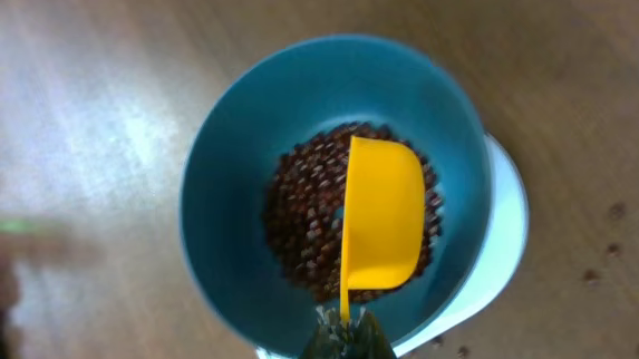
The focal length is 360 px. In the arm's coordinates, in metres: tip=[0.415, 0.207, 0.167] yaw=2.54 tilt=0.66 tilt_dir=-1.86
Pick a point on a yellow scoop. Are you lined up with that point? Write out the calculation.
Yellow scoop: at (385, 163)
Going straight down, the gripper lands at: (402, 294)
Offset right in the picture ~ 0.003 m
Offset up in the picture ~ 0.056 m
Picture right, in the arm's axes = (cos(yaw), sin(yaw)) = (cos(2.54), sin(2.54)) = (-0.824, 0.566)
Picture up, in the arm's axes = (-sin(yaw), cos(yaw)) = (-0.566, -0.824)
Move = offset right * picture right + offset up * picture up = 0.003 * (-0.824, 0.566) + 0.056 * (-0.566, -0.824) = (-0.034, -0.044) m
Target = tip + move = (0.415, 0.207) + (-0.034, -0.044) = (0.381, 0.163) m
Length of the move = sqrt((-0.034)**2 + (-0.044)**2) = 0.056 m
Lined up (within 0.02 m)? 0.056 >= 0.02, so no
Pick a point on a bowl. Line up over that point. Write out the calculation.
Bowl: at (338, 79)
Going straight down, the gripper lands at: (402, 294)
Offset right in the picture ~ -0.033 m
Offset up in the picture ~ 0.126 m
Picture right, in the arm's axes = (cos(yaw), sin(yaw)) = (cos(2.54), sin(2.54)) = (-0.824, 0.566)
Picture up, in the arm's axes = (-sin(yaw), cos(yaw)) = (-0.566, -0.824)
Move = offset right * picture right + offset up * picture up = -0.033 * (-0.824, 0.566) + 0.126 * (-0.566, -0.824) = (-0.044, -0.123) m
Target = tip + move = (0.415, 0.207) + (-0.044, -0.123) = (0.371, 0.084) m
Length of the move = sqrt((-0.044)**2 + (-0.123)**2) = 0.131 m
Lined up to begin with (within 0.02 m)? 0.131 >= 0.02, so no
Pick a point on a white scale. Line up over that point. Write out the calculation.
White scale: at (506, 231)
Going straight down, the gripper lands at: (402, 294)
Offset right in the picture ~ 0.062 m
Offset up in the picture ~ 0.038 m
Picture right, in the arm's axes = (cos(yaw), sin(yaw)) = (cos(2.54), sin(2.54)) = (-0.824, 0.566)
Picture up, in the arm's axes = (-sin(yaw), cos(yaw)) = (-0.566, -0.824)
Move = offset right * picture right + offset up * picture up = 0.062 * (-0.824, 0.566) + 0.038 * (-0.566, -0.824) = (-0.073, 0.004) m
Target = tip + move = (0.415, 0.207) + (-0.073, 0.004) = (0.342, 0.211) m
Length of the move = sqrt((-0.073)**2 + 0.004**2) = 0.073 m
Lined up to begin with (within 0.02 m)? 0.073 >= 0.02, so no
